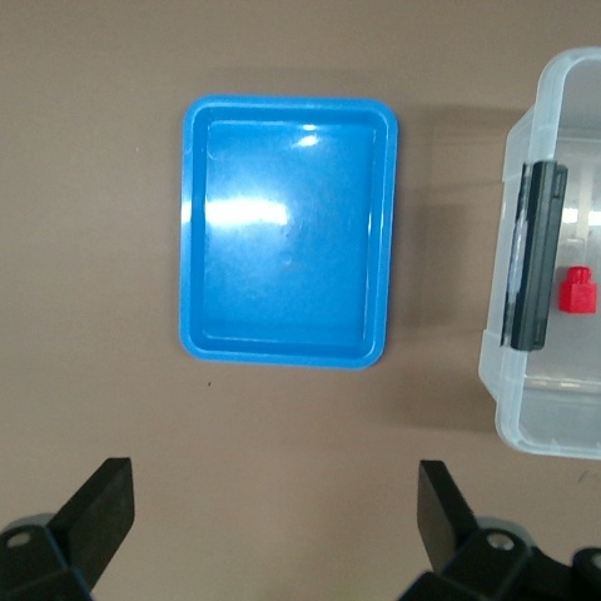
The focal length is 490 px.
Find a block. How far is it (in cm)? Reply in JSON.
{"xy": [577, 292], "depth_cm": 58.3}
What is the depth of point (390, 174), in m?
0.59
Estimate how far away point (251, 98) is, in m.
0.59
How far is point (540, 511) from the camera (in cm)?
65.9
